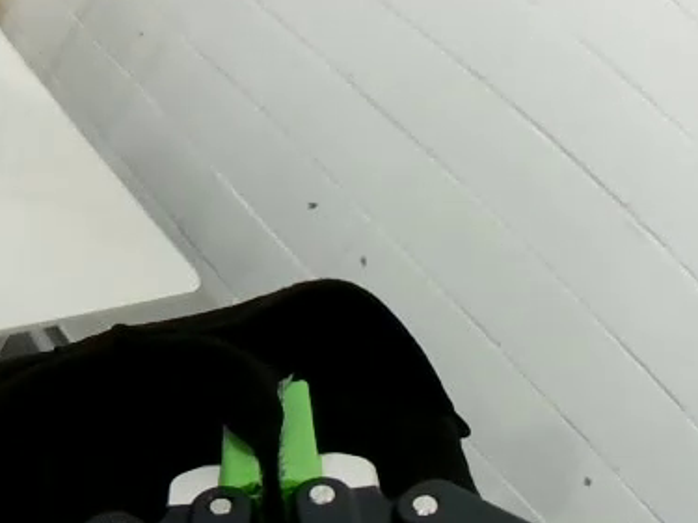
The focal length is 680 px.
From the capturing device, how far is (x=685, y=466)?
4.168ft

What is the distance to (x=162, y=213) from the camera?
1704 millimetres

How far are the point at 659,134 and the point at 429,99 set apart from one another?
48.9cm

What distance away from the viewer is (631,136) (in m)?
1.24

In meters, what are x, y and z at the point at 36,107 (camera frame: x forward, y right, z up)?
(1.088, -0.557, 0.271)

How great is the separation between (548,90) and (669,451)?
0.79 m

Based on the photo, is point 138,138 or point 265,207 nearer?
point 265,207

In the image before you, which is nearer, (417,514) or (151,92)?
(417,514)

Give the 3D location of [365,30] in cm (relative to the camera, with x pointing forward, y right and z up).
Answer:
(141.8, 4.4, 50.4)

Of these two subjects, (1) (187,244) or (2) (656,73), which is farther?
(1) (187,244)

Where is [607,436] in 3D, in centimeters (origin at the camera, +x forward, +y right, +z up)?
(133.4, 55.4, -37.7)

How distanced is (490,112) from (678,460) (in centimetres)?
84.1

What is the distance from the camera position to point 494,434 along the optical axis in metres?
1.44

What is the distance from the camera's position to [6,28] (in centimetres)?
186.4

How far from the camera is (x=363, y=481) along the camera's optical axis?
0.12 meters

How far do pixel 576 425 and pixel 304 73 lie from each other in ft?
3.23

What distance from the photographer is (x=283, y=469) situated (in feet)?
0.39

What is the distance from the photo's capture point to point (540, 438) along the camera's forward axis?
1.40 meters

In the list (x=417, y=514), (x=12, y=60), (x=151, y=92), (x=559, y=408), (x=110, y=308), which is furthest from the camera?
(x=151, y=92)

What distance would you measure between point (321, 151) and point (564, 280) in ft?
1.99

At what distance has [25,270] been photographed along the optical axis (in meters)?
0.80

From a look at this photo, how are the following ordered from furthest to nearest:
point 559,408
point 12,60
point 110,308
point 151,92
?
point 151,92 > point 559,408 > point 12,60 > point 110,308

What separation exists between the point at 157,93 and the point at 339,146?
0.54 metres
